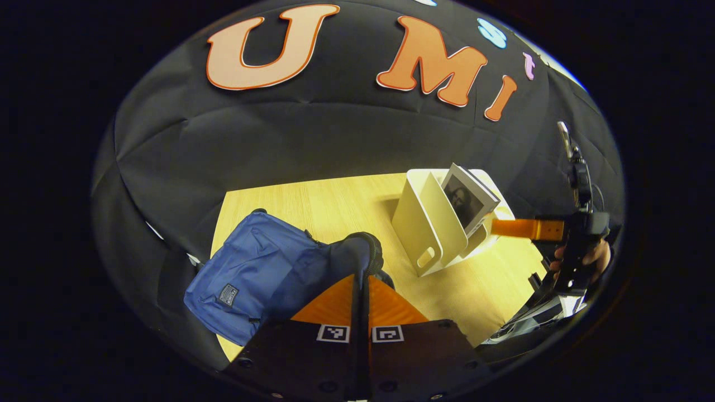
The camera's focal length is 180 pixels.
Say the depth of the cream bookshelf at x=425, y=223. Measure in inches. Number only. 14.9
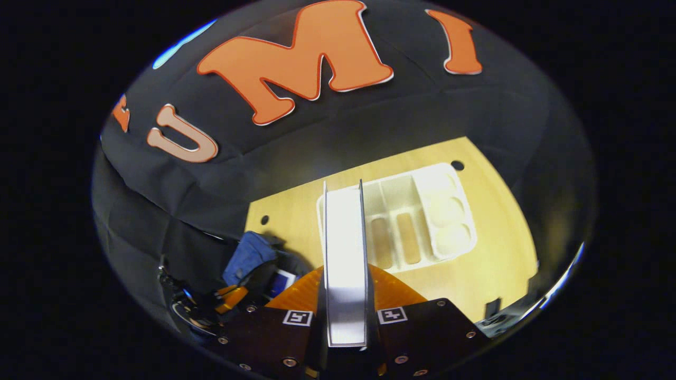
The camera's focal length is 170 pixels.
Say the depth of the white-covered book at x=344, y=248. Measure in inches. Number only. 4.9
